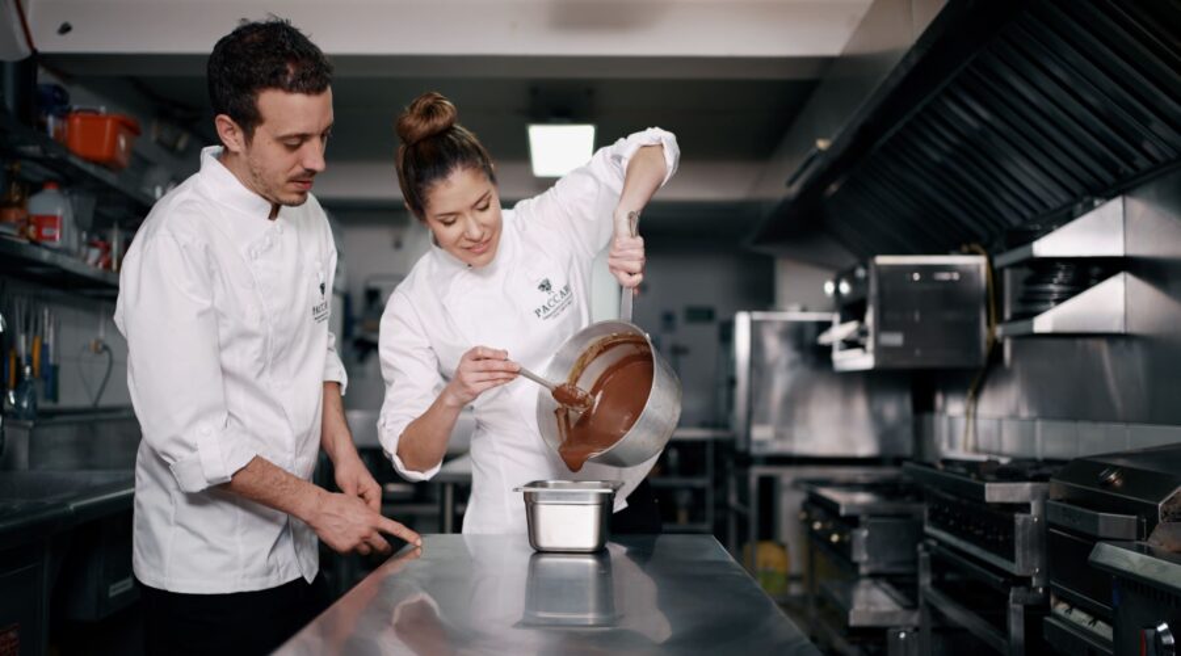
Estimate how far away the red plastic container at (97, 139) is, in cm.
402.3
